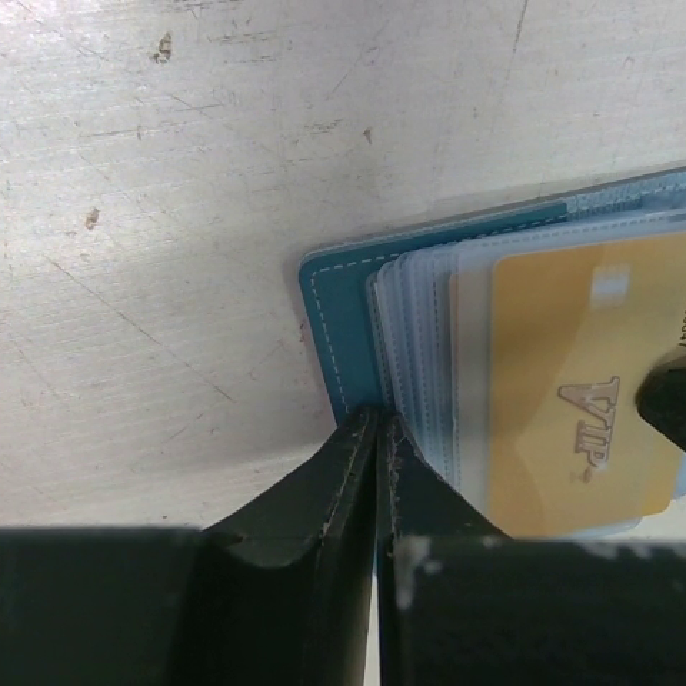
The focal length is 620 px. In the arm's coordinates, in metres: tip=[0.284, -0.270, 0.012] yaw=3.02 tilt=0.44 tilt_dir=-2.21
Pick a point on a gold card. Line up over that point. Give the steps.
Gold card: at (600, 307)
Spot straight below the gripper: (373, 410)
Offset right in the picture ≈ 0.048 m
Offset up in the picture ≈ 0.029 m
Picture right, in the arm's axes = (cos(yaw), sin(yaw)) = (cos(3.02), sin(3.02)) = (-0.993, 0.121)
Picture up, in the arm's axes = (-sin(yaw), cos(yaw)) = (-0.121, -0.993)
Move = offset right × picture right + offset up × picture up = 0.048 × (-0.993, 0.121) + 0.029 × (-0.121, -0.993) = (-0.051, -0.023) m
Goal = tip + move = (0.284, -0.270) + (-0.051, -0.023) = (0.233, -0.293) m
Length of the move = √((-0.051)² + (-0.023)²) = 0.056 m
Lined up to begin with (within 0.02 m)? 0.056 ≥ 0.02, so no
